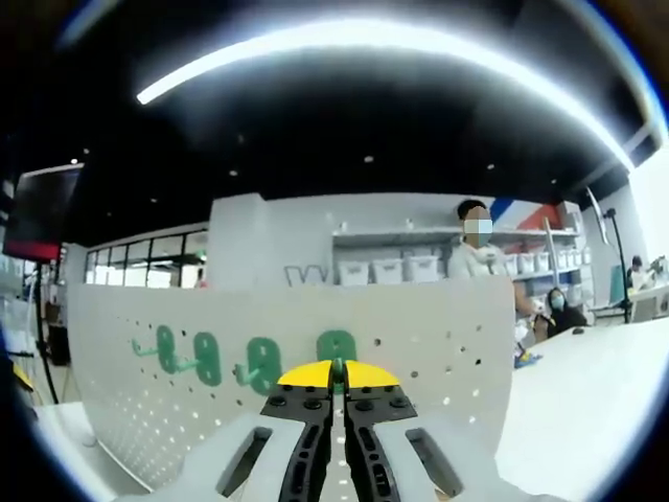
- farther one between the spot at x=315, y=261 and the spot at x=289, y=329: The spot at x=315, y=261.
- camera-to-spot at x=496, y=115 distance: 1.5 metres.
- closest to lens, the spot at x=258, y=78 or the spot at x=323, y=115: The spot at x=258, y=78.
